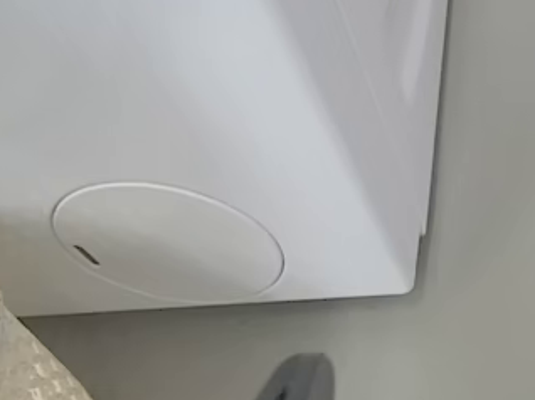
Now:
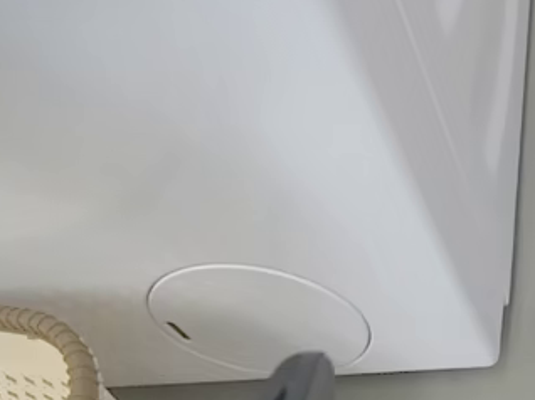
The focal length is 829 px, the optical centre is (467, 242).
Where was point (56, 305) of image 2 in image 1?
out of view
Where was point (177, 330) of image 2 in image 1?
[85, 254]
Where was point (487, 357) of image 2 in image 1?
[402, 284]
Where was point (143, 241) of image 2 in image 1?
[44, 159]
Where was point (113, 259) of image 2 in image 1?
[13, 179]
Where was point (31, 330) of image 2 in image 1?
out of view
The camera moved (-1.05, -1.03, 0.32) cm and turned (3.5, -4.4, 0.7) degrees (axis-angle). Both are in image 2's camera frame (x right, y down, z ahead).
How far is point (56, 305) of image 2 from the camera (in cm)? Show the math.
Same point in image 1: out of view, so can't triangulate
Depth by eye ≈ 39.4 cm
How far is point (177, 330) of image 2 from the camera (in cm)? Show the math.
Same point in image 1: (85, 254)
Lens distortion: small
Corrected for the turn = (85, 254) rotated by (-3.5, 4.4, -0.7) degrees = (159, 308)
Parallax in y = 308 - 330 = -22 px
Pixels from centre = 308 - 242 = 66 px
Depth = (focal length · move down - pixels from centre · move ahead) / parallax = (829 · (-1.03) - 66 · 0.32) / (-22) = (-853.87 - 21.12) / (-22) = -874.99 / (-22) = 39.8 cm
